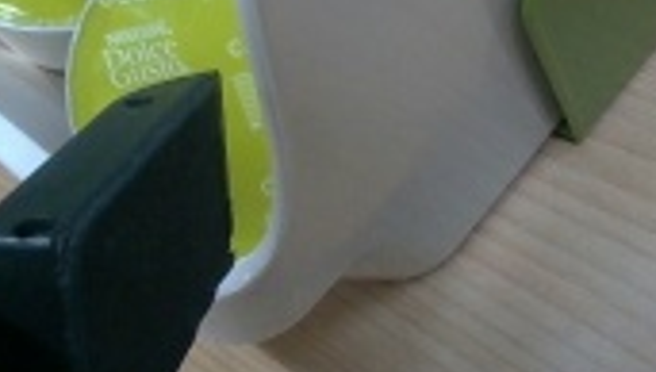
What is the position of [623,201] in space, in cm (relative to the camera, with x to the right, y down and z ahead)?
(6.9, 0.4, 18.9)

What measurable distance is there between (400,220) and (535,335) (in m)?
0.04

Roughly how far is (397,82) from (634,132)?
100mm

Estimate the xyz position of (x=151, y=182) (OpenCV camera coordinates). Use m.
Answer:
(-0.015, -0.001, 0.078)

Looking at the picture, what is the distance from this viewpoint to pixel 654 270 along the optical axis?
178 millimetres

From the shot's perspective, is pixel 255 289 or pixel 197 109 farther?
pixel 255 289

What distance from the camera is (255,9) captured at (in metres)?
0.09

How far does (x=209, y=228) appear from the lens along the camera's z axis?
0.09m

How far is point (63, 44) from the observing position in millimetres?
180

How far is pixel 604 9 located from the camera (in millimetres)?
166

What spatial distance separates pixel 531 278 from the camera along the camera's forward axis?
7.13 inches

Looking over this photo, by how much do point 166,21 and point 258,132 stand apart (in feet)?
0.07

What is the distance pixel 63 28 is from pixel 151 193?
0.11 metres

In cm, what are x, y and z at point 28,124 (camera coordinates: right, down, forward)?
(-5.2, -1.1, 15.6)

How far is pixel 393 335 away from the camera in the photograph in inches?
7.02

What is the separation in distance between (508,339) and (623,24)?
0.07 meters

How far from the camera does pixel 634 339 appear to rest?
16.9 centimetres

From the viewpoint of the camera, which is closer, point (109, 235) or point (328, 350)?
point (109, 235)

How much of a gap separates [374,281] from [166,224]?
0.361 feet

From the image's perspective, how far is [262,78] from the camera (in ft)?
0.32

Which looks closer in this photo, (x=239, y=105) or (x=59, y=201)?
(x=59, y=201)

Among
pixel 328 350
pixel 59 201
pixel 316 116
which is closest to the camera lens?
pixel 59 201

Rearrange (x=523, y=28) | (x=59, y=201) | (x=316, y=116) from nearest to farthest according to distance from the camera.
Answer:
(x=59, y=201), (x=316, y=116), (x=523, y=28)
